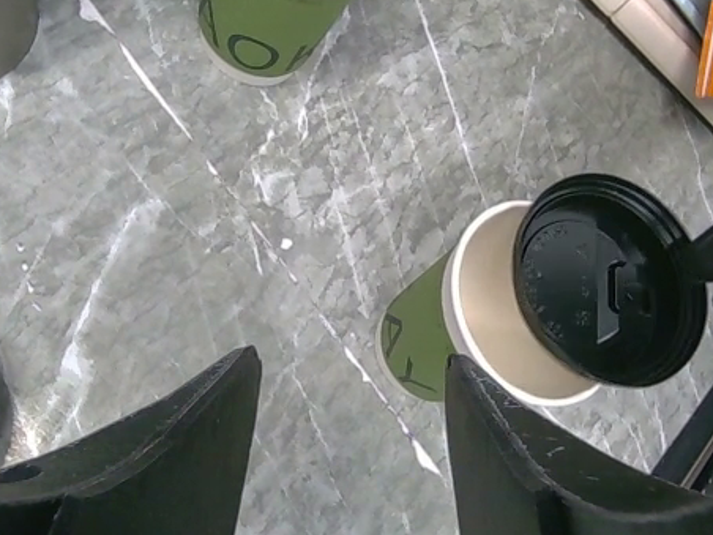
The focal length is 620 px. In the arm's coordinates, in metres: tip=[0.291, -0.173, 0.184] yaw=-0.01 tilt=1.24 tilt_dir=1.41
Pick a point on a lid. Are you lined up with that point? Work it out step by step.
Lid: pixel (606, 295)
Where the gripper would land, going straight down: (223, 434)
Error right in the image ≈ 0.137 m
Error up in the image ≈ 0.055 m
Image right, in the arm's axes = (cos(yaw), sin(yaw)) = (cos(-0.01), sin(-0.01)) = (1.000, -0.010)
Image up, in the arm's axes = (-sin(yaw), cos(yaw)) = (0.010, 1.000)
Move = error right * image right + error up * image up = 0.137 * (1.000, -0.010) + 0.055 * (0.010, 1.000) = (0.138, 0.054) m
Goal = tip + move = (0.291, -0.173) + (0.138, 0.054) = (0.429, -0.119) m
Distance to move = sqrt(0.138^2 + 0.054^2) = 0.148 m
Lined up (within 0.02 m)? 0.148 >= 0.02, so no
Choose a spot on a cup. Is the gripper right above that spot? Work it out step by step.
Cup: pixel (270, 5)
Where the gripper would land, going straight down: (223, 434)
Error right in the image ≈ -0.011 m (measured parallel to the ground, though from here the point appears right of the landing spot)
Error up in the image ≈ 0.185 m
Image right, in the arm's axes = (cos(yaw), sin(yaw)) = (cos(-0.01), sin(-0.01)) = (1.000, -0.010)
Image up, in the arm's axes = (-sin(yaw), cos(yaw)) = (0.010, 1.000)
Move = error right * image right + error up * image up = -0.011 * (1.000, -0.010) + 0.185 * (0.010, 1.000) = (-0.009, 0.185) m
Goal = tip + move = (0.291, -0.173) + (-0.009, 0.185) = (0.282, 0.012) m
Distance to move = sqrt((-0.009)^2 + 0.185^2) = 0.185 m
Lined up (within 0.02 m)? 0.185 >= 0.02, so no
